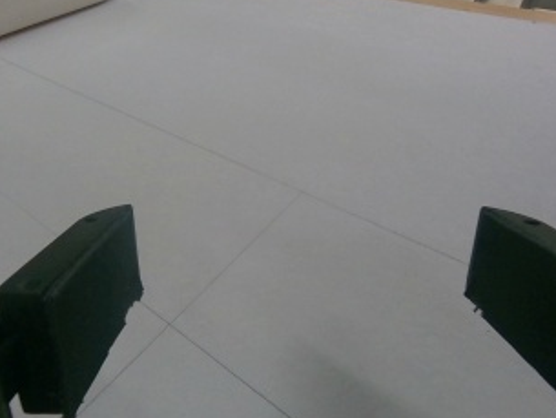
the point at [46, 199] z-depth (cm): 20.8
range to the point at [79, 152] (cm): 23.8
camera depth of the point at [194, 380] (cm): 13.8
range the point at [4, 271] to the point at [46, 199] (cm): 4.7
camera range to the point at [243, 37] (cm): 35.5
